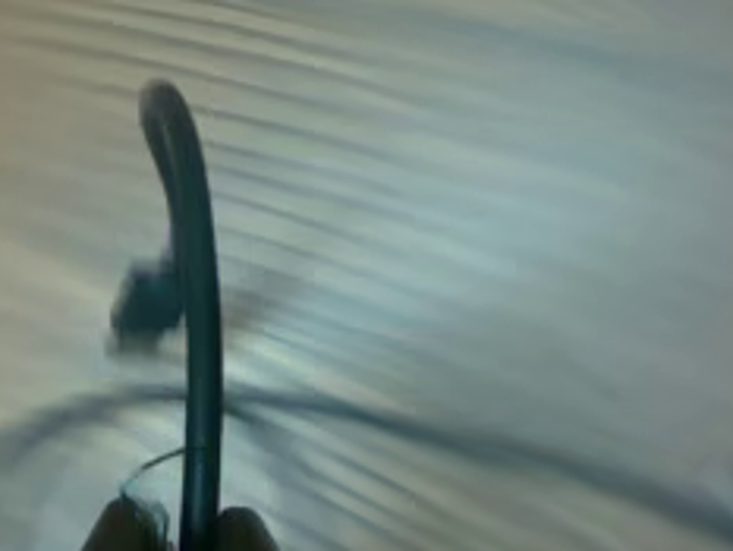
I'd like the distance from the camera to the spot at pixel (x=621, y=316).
29.3 cm
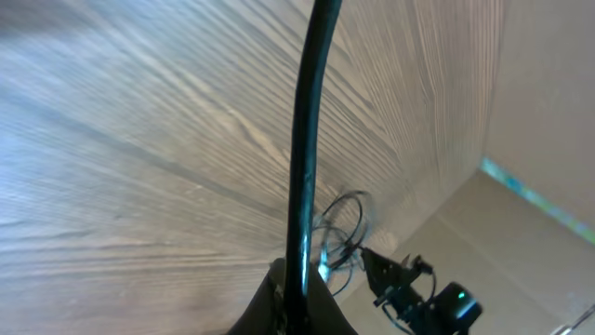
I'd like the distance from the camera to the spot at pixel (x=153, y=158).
25.6 cm
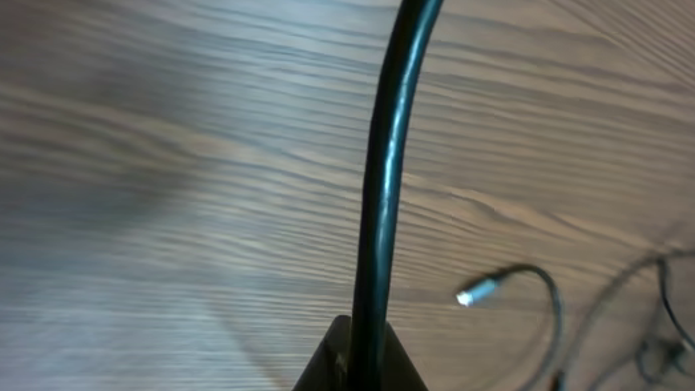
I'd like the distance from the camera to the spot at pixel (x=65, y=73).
17.5 cm
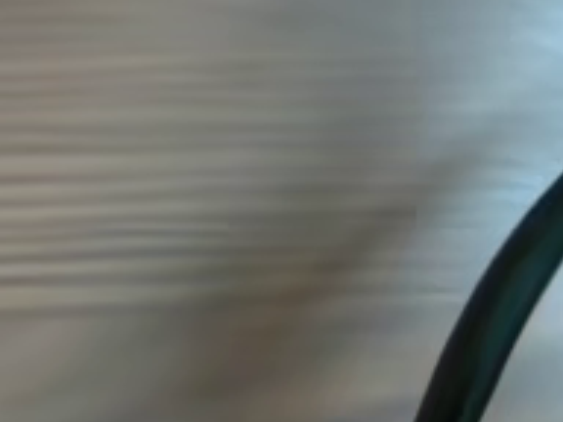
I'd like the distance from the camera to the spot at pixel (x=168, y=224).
21.3 cm
